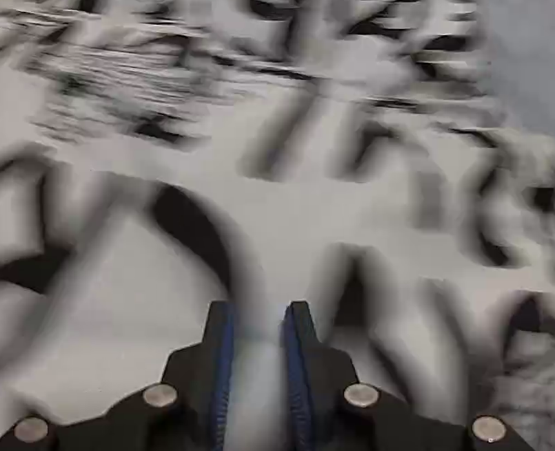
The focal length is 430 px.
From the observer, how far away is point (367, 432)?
71 mm

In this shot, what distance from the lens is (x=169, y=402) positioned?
7.3cm

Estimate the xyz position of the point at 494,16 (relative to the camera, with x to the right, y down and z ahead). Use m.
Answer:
(0.279, -0.259, 0.447)

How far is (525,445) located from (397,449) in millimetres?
25

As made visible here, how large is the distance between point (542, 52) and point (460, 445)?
519mm

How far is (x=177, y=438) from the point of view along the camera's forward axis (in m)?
0.069

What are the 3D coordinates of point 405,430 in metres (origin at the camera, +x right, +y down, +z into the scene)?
(0.022, 0.036, 0.067)

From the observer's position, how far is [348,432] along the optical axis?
0.238 feet

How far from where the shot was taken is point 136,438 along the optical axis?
6.3 cm

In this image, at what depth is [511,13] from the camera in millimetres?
483

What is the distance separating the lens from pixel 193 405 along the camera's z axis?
2.98 inches

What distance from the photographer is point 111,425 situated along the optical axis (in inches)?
2.59

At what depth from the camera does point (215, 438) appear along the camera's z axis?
7.1 centimetres

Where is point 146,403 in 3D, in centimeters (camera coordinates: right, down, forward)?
(-2.4, 3.3, 7.2)
